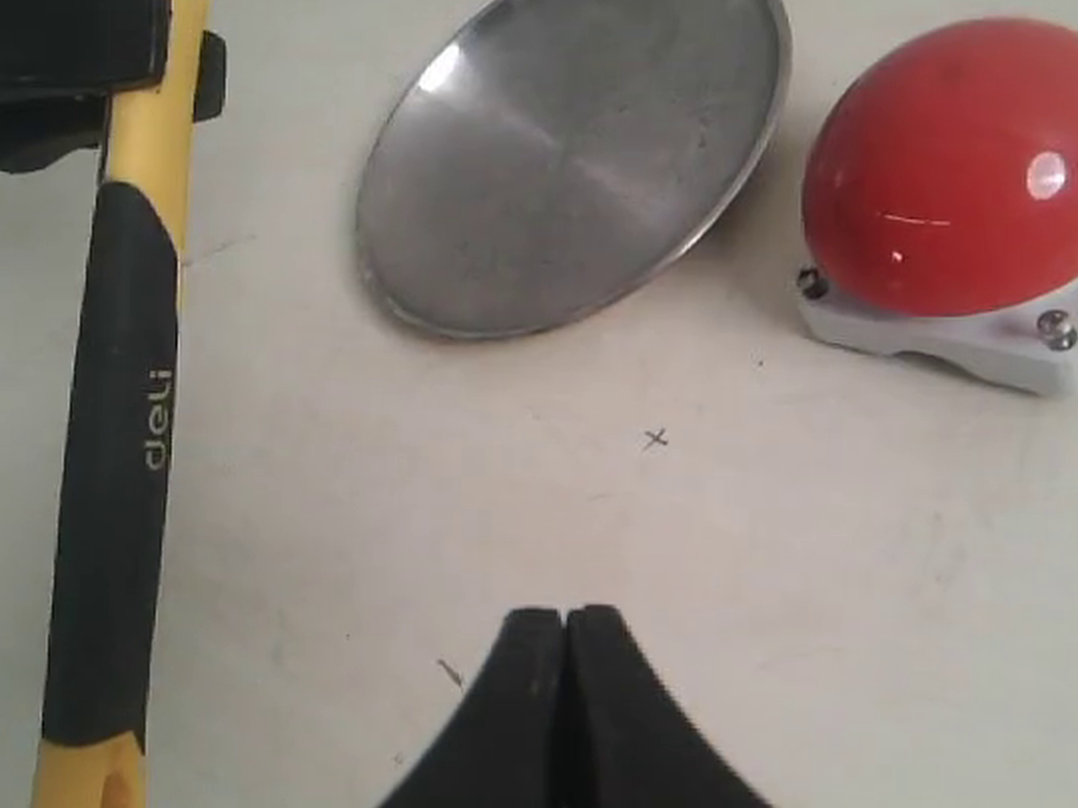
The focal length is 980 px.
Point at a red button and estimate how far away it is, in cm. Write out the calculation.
Position in the image: (987, 166)
Edges: (952, 363), (1037, 21)
Size in pixels = √((1037 − 952)² + (363 − 21)²) = 352 px
Physical size ≈ 9.1 cm
Distance = focal length × physical size / size in pixels = 980 × 9.1 / 352 = 25.3 cm
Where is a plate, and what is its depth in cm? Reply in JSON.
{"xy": [577, 146], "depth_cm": 42.0}
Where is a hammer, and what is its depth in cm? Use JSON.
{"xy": [120, 447], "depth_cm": 22.1}
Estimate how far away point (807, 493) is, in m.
0.299
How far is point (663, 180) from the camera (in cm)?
38.6
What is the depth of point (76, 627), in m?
0.218
